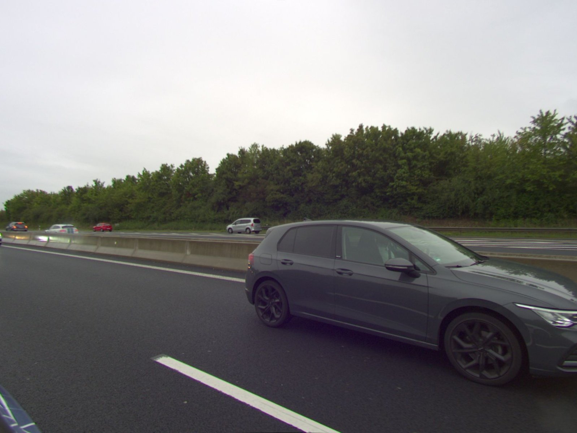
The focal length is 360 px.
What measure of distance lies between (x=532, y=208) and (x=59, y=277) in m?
37.5

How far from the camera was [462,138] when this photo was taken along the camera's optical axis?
41.3m

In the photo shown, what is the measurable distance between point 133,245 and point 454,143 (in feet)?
127

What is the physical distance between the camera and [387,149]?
42.4 m

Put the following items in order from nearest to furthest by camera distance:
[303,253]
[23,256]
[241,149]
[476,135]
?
[303,253] → [23,256] → [476,135] → [241,149]

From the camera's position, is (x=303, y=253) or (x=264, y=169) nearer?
(x=303, y=253)

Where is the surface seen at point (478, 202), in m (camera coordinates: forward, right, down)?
(36.30, 18.96, -1.34)

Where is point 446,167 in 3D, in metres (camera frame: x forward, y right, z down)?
(42.78, 18.64, -5.60)

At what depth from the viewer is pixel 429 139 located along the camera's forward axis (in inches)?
1622

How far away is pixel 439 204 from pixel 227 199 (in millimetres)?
30711

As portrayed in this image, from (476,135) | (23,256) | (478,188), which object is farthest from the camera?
(476,135)

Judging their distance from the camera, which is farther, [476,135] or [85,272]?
[476,135]

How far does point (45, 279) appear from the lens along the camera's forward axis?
31.0 feet

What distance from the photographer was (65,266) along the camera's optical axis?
40.4 feet

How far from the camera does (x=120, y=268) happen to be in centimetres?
1151

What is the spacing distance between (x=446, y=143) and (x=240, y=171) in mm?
29669

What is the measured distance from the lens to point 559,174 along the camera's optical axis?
32.5 m

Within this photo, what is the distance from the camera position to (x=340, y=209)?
44982 millimetres

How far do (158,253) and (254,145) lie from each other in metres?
45.4

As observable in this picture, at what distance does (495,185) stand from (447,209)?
16.3 ft

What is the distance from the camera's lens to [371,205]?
44.4 meters

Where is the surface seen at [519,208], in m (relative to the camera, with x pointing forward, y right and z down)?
(34.33, 21.81, -0.73)

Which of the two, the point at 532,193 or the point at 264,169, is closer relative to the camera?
the point at 532,193
